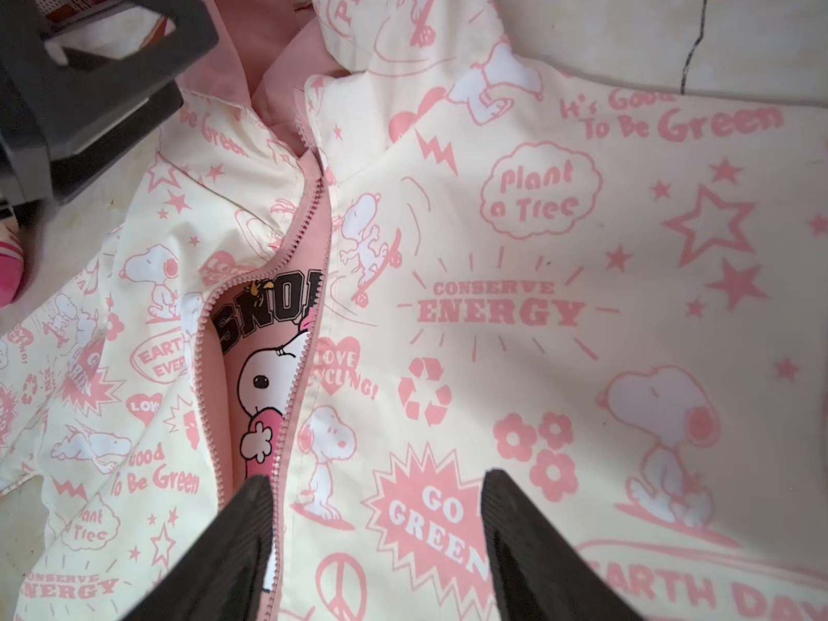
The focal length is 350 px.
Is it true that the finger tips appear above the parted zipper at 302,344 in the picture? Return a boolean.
False.

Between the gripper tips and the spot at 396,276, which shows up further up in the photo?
The spot at 396,276 is further up in the photo.

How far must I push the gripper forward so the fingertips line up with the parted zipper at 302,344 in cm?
The forward offset of the parted zipper at 302,344 from the gripper's fingertips along the approach axis is 11.4 cm.

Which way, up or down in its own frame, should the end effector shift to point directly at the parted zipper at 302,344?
To aim directly at the parted zipper at 302,344, the end effector must shift, in its own frame, down.

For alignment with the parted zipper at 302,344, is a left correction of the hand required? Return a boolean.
True

